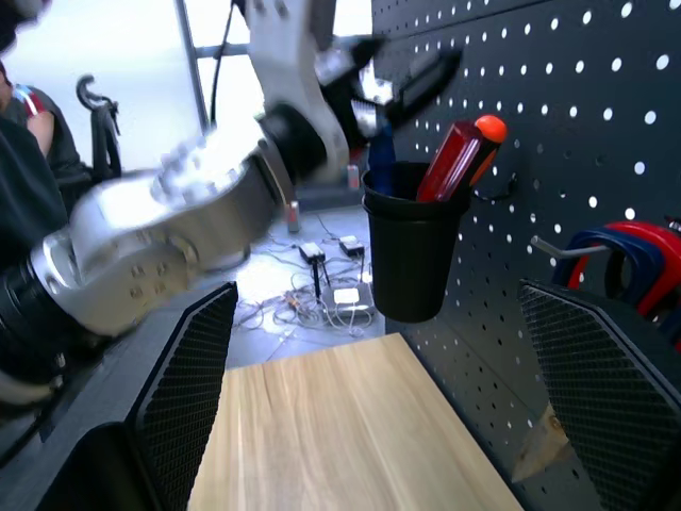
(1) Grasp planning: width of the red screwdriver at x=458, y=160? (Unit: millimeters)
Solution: 32 millimeters.
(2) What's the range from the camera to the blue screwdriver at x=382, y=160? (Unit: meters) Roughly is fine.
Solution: 0.29 meters.
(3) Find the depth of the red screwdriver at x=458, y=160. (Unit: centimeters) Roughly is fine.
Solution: 26 centimeters.
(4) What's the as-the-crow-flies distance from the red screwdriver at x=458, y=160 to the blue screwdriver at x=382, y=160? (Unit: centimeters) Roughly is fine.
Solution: 5 centimeters.
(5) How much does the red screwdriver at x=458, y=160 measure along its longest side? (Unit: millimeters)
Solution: 61 millimeters.
